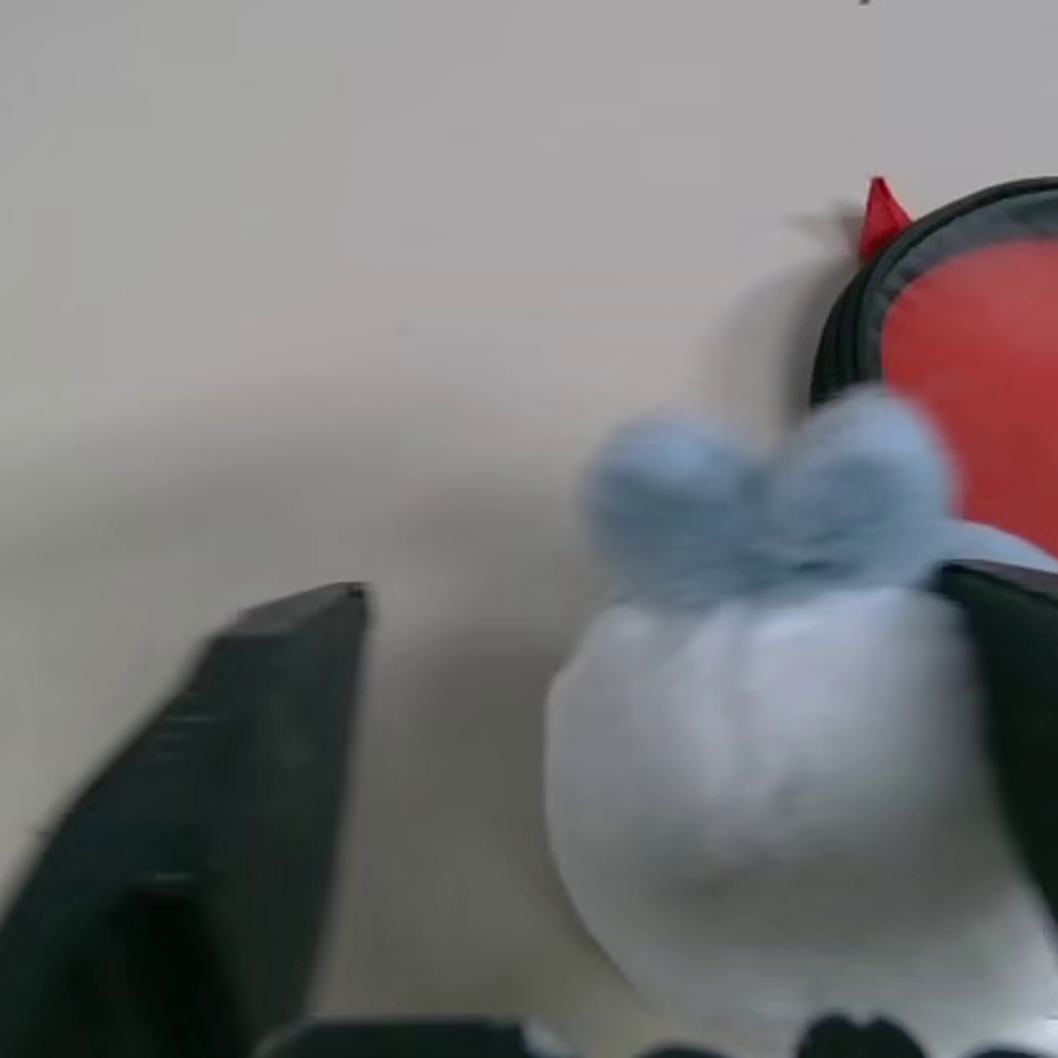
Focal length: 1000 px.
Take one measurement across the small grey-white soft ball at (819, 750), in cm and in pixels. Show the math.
True size ~ 4.3 cm
Edge pixels: (546, 778), (979, 735)
Size in the image = sqrt((979 - 546)**2 + (778 - 735)**2) = 435 px
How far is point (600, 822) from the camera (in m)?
0.098
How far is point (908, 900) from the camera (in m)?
0.090
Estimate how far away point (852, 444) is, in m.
0.094
